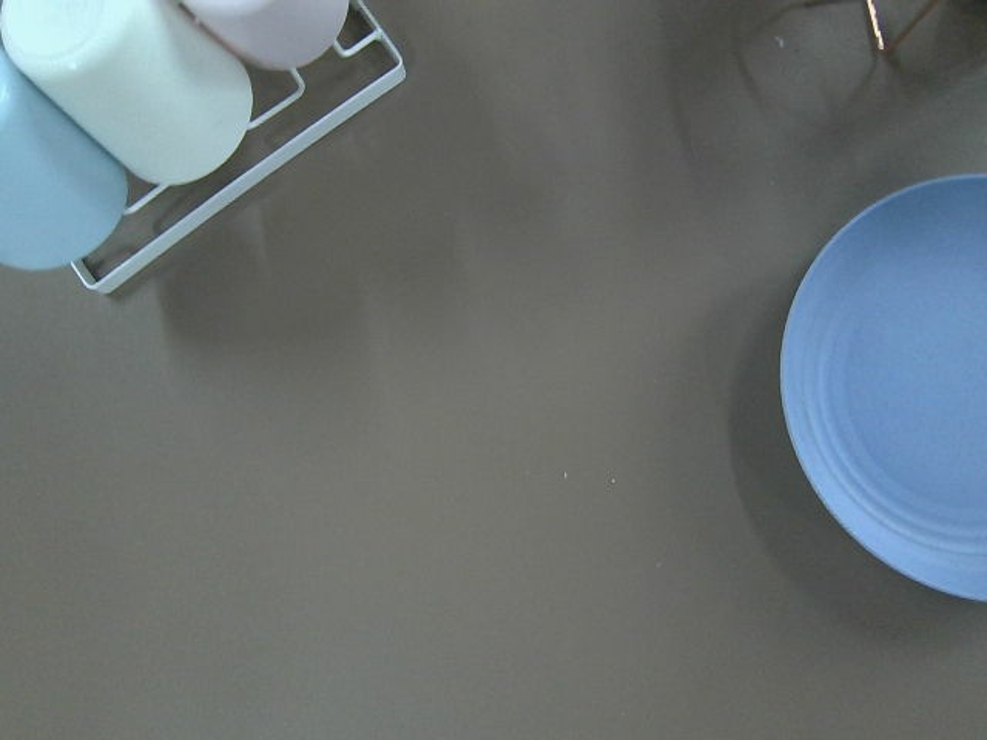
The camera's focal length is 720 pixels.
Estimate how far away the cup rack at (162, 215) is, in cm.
43.4
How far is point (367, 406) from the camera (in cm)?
41.9
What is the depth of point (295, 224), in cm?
43.3
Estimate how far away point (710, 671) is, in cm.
39.4
